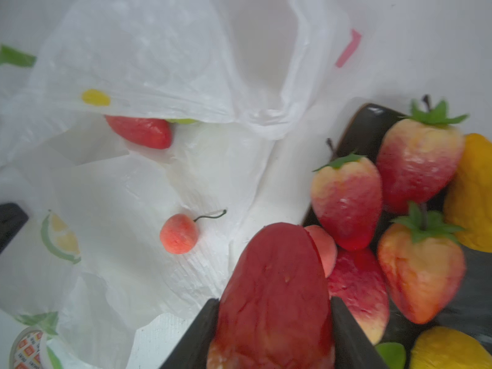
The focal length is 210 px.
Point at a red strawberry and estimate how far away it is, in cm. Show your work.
Location: (148, 132)
Endpoints: (113, 130), (172, 134)
Size in pixels = √((172 − 113)² + (134 − 130)²) = 59 px
True size ≈ 6.5 cm
Distance from the camera = focal length × true size / size in pixels = 210 × 6.5 / 59 = 23.1 cm
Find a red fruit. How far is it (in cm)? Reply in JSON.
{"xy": [274, 331], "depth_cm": 7.0}
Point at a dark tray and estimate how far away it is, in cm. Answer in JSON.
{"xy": [491, 309], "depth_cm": 18.2}
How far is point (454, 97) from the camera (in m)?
0.20
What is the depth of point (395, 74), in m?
0.21
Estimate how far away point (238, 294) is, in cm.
8.1
